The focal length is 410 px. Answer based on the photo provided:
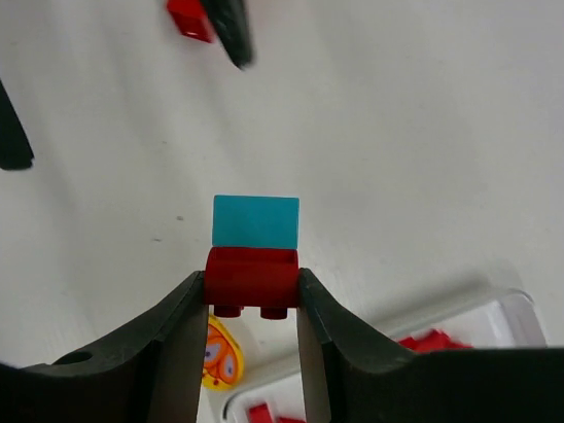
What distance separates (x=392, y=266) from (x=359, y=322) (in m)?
0.289

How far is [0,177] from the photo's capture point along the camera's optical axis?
342 millimetres

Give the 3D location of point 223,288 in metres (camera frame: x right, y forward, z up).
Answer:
(-0.019, 0.132, -0.025)

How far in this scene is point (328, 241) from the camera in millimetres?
367

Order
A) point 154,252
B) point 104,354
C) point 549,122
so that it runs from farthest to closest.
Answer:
point 549,122 > point 154,252 > point 104,354

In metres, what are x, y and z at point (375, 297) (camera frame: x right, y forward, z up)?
(0.083, 0.364, -0.078)

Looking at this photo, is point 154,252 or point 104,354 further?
point 154,252

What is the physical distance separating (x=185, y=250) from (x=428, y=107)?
10.48 inches

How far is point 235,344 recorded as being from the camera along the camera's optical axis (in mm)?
321

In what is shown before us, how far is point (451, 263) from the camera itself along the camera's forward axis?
0.377 m

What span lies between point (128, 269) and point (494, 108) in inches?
14.87

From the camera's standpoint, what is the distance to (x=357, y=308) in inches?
14.21

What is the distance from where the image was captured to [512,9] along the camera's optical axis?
0.427 meters

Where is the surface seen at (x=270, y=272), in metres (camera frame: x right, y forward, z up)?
(-0.004, 0.135, -0.020)

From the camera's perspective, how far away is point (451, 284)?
0.374 m

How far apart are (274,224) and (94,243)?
25.3cm

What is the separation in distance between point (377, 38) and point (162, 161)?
0.783ft

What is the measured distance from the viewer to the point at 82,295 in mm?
335

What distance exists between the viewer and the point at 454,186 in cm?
39.0

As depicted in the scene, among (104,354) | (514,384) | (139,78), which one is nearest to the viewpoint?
(514,384)

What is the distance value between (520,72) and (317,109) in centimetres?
21.2

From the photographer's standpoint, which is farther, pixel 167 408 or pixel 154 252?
pixel 154 252

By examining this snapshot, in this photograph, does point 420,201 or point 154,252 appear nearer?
point 154,252
